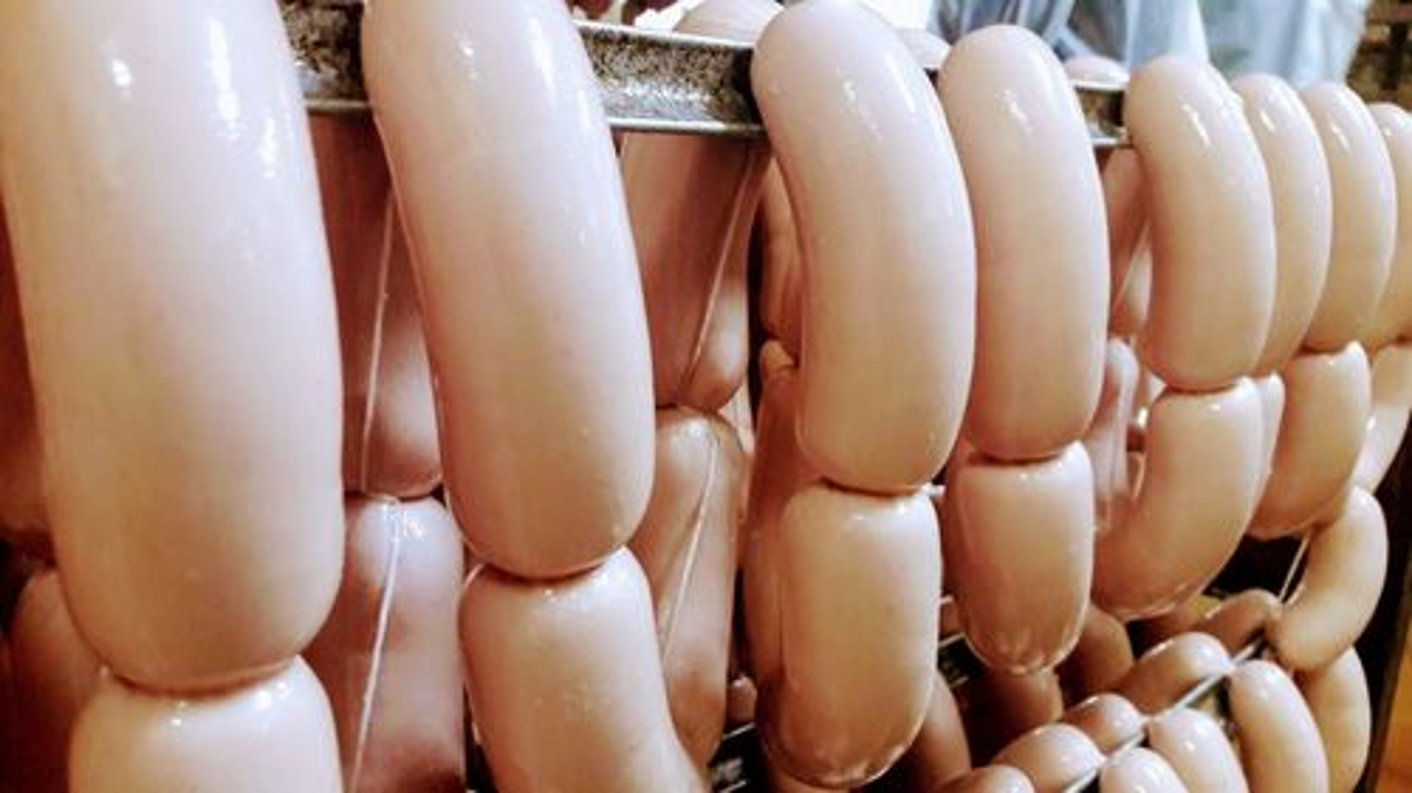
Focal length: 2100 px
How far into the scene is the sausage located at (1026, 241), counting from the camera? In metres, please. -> 0.532 m.
